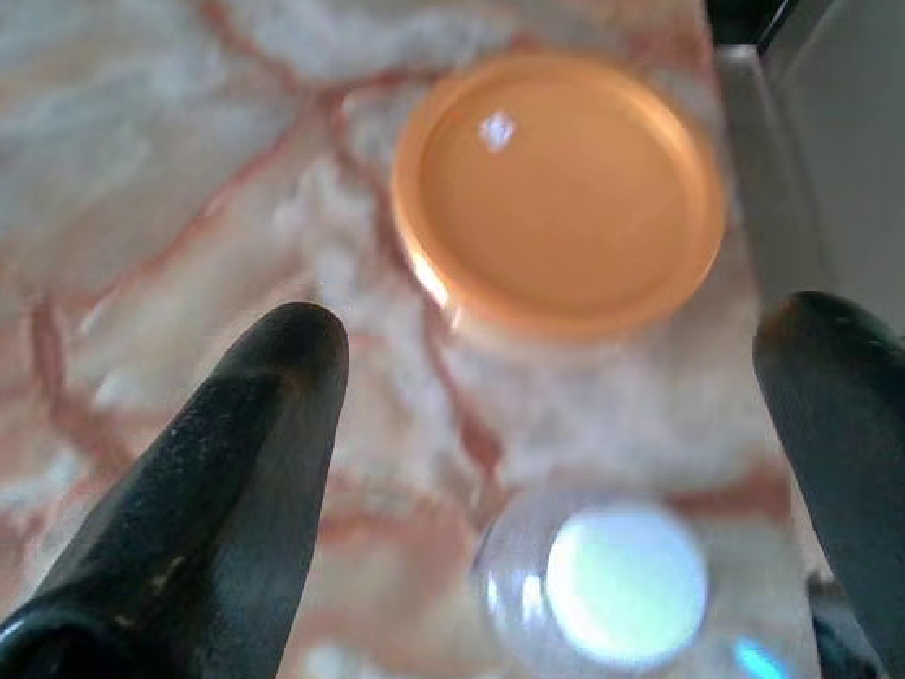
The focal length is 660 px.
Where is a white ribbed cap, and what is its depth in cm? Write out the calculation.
Pixel: (626, 577)
Endpoints: (627, 502), (627, 666)
Span in the image = 666 − 502 = 164 px
Real span ≈ 3.0 cm
Distance from the camera = focal length × real span ÷ span in the image = 660 × 3.0 ÷ 164 = 12.1 cm
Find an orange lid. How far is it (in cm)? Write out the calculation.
Pixel: (561, 200)
Endpoints: (392, 195), (723, 195)
Span in the image = 723 − 392 = 331 px
Real span ≈ 12.9 cm
Distance from the camera = focal length × real span ÷ span in the image = 660 × 12.9 ÷ 331 = 25.7 cm
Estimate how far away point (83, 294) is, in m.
0.267
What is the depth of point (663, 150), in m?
0.269
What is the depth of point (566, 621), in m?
0.123
